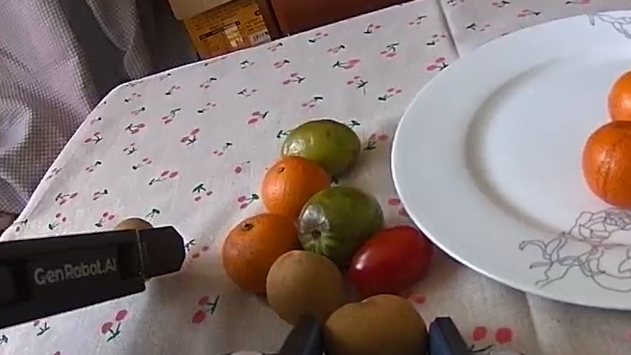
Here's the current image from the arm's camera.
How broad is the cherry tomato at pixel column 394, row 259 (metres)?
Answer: 0.029 m
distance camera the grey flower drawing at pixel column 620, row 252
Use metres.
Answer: 0.173 m
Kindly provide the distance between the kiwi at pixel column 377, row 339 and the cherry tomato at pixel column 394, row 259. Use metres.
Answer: 0.064 m
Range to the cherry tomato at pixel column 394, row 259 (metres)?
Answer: 0.197 m
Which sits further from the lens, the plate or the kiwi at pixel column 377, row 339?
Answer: The plate
